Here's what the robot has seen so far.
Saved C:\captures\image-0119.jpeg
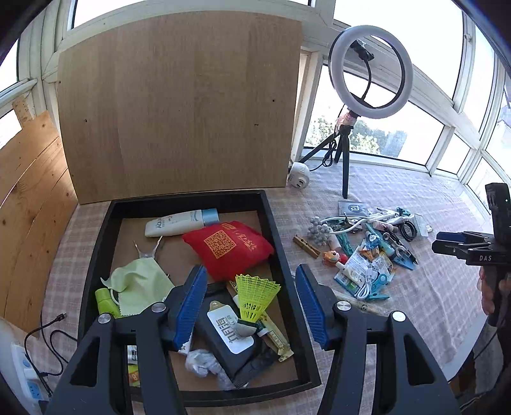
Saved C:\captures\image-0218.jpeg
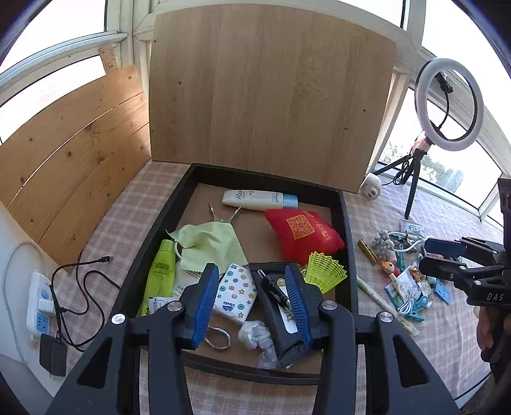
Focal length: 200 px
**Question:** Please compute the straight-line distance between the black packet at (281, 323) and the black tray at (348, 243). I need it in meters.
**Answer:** 0.167 meters

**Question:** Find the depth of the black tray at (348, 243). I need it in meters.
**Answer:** 0.290 meters

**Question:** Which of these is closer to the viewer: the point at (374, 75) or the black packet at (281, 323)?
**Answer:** the black packet at (281, 323)

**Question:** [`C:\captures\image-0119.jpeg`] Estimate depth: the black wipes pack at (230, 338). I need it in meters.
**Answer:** 0.213 meters

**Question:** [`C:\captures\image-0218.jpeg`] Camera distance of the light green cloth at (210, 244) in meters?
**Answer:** 0.286 meters

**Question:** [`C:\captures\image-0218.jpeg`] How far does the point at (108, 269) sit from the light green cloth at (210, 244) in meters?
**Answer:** 0.197 meters

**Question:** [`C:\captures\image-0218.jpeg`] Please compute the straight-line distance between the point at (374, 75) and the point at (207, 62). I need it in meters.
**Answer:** 0.357 meters

